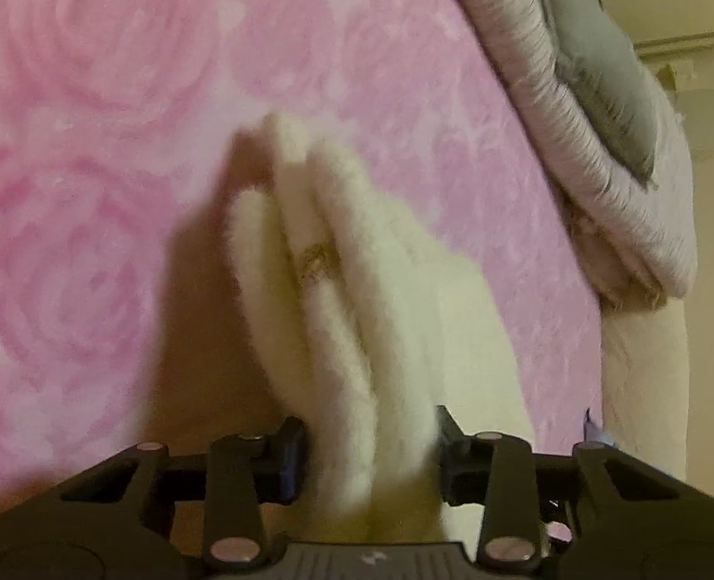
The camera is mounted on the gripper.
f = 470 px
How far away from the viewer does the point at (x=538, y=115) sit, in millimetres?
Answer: 686 mm
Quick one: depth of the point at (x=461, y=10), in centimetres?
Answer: 54.6 cm
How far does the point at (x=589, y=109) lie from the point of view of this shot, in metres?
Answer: 0.714 m
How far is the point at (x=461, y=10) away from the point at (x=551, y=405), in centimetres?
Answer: 59.9 cm
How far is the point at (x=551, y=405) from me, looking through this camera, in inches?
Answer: 27.0 in
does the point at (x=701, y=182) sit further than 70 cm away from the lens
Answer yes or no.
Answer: Yes
